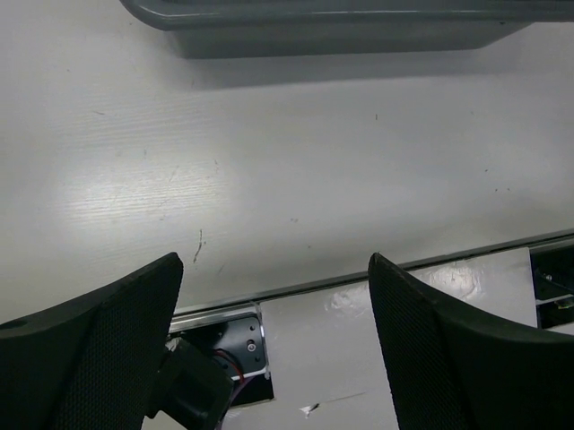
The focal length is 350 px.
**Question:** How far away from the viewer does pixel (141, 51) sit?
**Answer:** 16.4 inches.

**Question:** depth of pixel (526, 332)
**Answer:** 2.6 inches.

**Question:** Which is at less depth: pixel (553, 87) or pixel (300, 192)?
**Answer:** Pixel (300, 192).

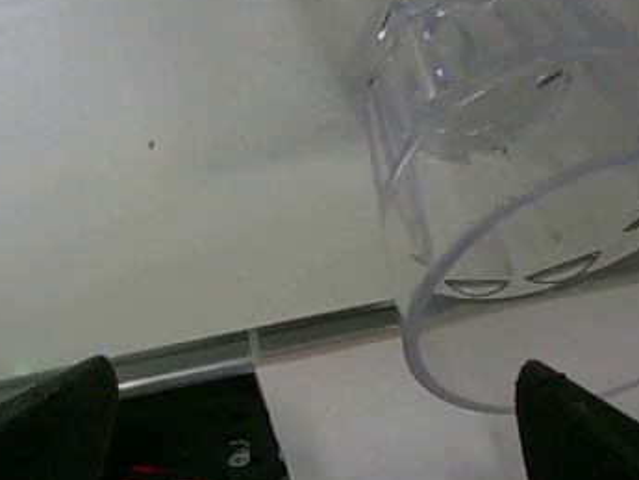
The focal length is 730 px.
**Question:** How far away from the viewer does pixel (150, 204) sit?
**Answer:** 8.9 inches.

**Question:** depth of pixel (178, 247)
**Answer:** 9.4 inches.

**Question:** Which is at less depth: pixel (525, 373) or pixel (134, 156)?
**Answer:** Pixel (525, 373).

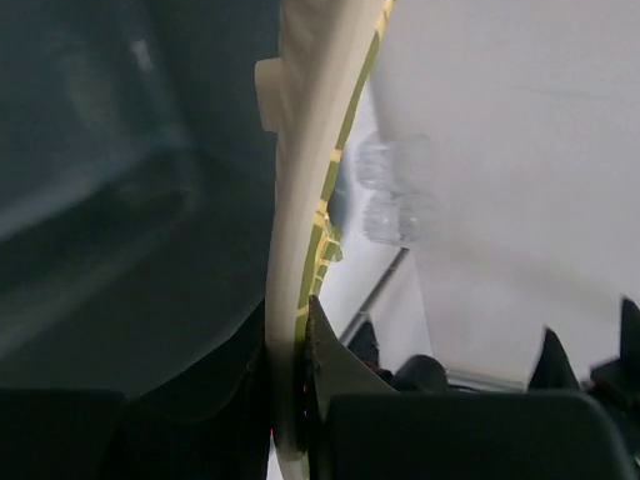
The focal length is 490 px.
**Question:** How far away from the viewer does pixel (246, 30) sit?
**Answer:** 13.7 inches.

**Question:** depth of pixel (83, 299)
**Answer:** 13.6 inches.

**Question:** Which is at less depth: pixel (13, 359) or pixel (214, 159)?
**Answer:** Pixel (13, 359).

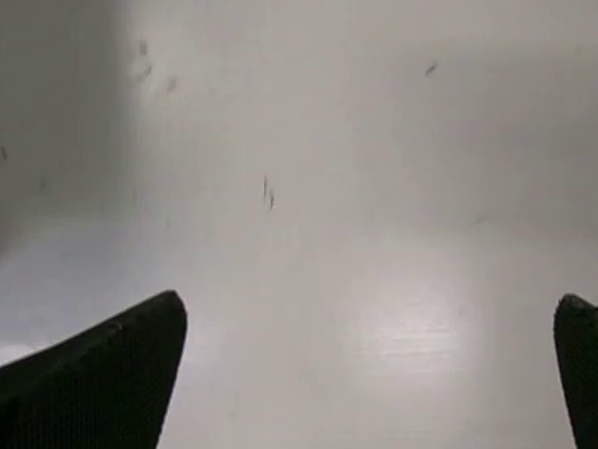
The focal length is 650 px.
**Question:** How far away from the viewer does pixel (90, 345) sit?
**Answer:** 4.5 inches.

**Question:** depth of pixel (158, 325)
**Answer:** 5.4 inches.

